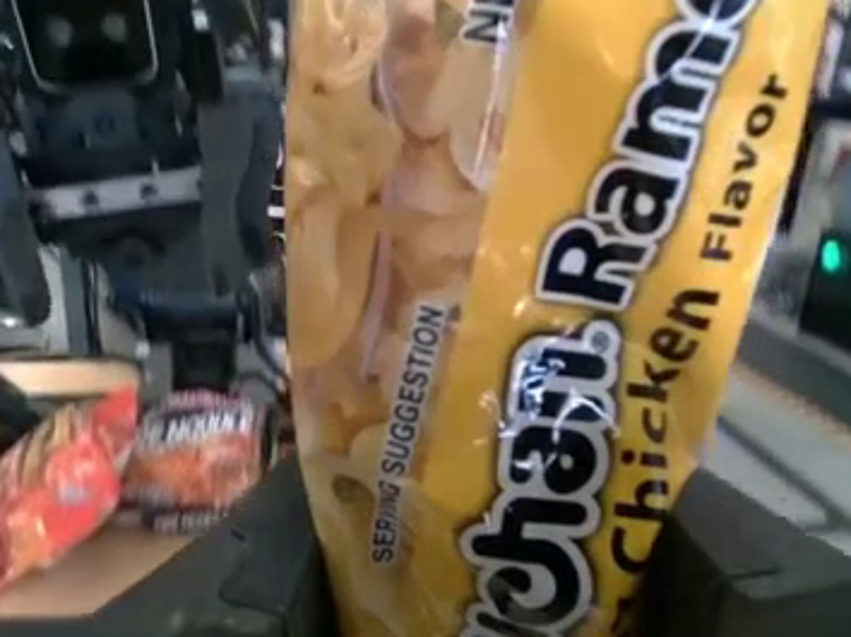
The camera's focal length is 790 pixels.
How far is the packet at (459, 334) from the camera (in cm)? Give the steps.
True size ≈ 4.0 cm
Edge pixels: (289, 334), (741, 334)
Size in the image = 741 - 289 = 452 px
Distance from the camera = focal length · true size / size in the image = 790 · 4.0 / 452 = 7.0 cm
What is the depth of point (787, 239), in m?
3.845
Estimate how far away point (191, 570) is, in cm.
6.6
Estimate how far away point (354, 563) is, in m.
0.074
